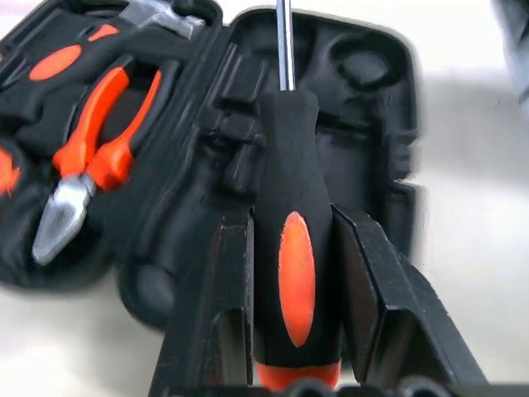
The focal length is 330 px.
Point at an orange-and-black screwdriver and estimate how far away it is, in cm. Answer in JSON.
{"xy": [296, 302], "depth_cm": 7.2}
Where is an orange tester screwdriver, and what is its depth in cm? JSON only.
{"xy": [87, 169], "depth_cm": 17.5}
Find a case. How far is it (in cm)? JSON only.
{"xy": [197, 165], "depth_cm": 18.5}
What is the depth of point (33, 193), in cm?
16.8
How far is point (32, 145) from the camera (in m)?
0.18
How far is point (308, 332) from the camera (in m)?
0.07
